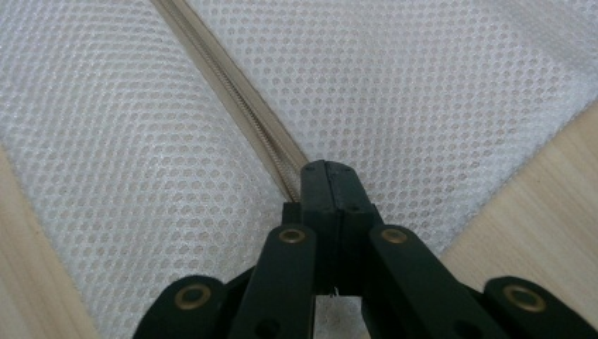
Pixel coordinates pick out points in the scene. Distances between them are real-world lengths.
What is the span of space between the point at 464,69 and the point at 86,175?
0.475 ft

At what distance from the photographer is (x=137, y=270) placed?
0.09 metres

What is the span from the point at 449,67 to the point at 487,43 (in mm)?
20

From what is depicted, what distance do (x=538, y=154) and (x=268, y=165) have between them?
0.10m

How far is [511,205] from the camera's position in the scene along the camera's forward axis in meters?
0.11

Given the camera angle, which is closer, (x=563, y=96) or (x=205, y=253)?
(x=205, y=253)

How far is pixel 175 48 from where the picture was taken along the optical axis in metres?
0.11

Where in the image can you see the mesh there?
(374, 140)

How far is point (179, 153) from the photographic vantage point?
9.8 cm

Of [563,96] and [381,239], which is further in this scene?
[563,96]

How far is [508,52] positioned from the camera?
0.410ft

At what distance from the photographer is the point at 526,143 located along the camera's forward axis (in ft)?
0.39

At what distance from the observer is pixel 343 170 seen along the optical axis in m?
0.09

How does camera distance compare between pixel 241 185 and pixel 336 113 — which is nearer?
pixel 241 185

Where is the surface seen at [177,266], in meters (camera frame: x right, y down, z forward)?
(-0.036, 0.029, 0.091)

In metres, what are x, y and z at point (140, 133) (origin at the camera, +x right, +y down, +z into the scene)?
(-0.052, -0.012, 0.100)

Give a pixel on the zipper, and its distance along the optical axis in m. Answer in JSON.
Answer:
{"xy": [233, 91], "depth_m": 0.105}

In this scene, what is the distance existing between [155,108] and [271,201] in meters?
0.05

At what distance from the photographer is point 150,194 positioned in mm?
96
